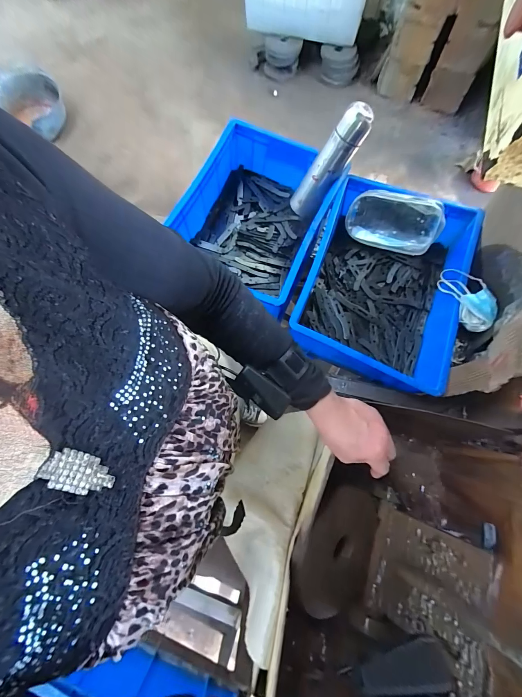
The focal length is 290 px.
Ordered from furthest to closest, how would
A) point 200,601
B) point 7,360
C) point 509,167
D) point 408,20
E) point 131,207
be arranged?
point 408,20
point 200,601
point 509,167
point 131,207
point 7,360

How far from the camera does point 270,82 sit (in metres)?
1.675

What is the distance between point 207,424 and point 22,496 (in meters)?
0.117

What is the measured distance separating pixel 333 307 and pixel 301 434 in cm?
28.9

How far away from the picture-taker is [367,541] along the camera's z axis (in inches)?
20.35

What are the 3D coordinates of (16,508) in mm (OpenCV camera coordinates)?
(-127, 83, 153)

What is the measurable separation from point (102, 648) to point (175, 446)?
0.126m

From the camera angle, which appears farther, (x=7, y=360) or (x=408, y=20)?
(x=408, y=20)

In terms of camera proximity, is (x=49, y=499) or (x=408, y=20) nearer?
(x=49, y=499)

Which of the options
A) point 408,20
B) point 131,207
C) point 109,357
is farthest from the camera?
point 408,20

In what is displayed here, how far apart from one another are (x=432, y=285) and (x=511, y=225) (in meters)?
0.180

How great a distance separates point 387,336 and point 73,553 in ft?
2.104

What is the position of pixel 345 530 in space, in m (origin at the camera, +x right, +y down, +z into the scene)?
(0.141, 0.302, 0.490)

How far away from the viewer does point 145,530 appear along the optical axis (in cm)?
19.9

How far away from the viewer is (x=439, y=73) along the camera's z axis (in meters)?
1.474

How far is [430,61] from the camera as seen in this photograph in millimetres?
1455

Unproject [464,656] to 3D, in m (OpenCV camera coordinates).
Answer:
(0.249, 0.376, 0.360)

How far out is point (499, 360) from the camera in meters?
0.414

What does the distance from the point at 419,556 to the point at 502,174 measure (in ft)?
1.693

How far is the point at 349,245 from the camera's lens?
72.5cm

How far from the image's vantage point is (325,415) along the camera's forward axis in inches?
14.79

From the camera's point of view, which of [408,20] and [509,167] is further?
[408,20]

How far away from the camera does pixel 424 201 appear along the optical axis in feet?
1.989
